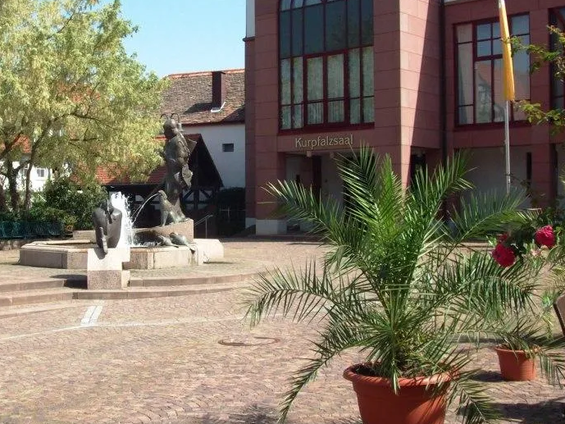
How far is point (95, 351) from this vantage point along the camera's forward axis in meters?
9.76

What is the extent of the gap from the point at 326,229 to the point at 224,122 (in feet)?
119

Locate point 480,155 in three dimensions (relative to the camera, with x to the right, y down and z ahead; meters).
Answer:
(7.78, -2.23, 32.86)

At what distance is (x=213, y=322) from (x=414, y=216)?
265 inches

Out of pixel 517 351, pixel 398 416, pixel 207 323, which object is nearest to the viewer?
pixel 398 416

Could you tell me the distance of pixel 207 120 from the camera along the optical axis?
42528mm

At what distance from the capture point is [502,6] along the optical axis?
81.2 feet

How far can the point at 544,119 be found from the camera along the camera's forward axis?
7018 millimetres

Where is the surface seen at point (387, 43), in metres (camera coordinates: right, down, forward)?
(3.86, -6.18, 30.37)

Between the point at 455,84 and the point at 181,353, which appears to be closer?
the point at 181,353

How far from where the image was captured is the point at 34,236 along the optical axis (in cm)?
2693

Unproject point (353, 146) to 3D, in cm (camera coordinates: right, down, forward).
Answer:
(273, -252, 3175)

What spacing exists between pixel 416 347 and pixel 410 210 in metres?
0.91

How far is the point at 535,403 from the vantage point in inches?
278

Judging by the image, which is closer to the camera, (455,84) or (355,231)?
(355,231)

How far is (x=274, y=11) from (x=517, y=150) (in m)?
11.1

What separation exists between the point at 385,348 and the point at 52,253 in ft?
44.2

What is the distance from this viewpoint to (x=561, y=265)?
8780 millimetres

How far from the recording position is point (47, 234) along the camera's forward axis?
27489 mm

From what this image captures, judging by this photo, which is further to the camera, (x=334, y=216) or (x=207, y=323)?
(x=207, y=323)

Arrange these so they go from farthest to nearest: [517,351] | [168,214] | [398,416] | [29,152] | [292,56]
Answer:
[292,56] > [29,152] > [168,214] > [517,351] > [398,416]

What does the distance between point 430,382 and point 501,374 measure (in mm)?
3031

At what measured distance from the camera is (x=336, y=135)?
3201cm
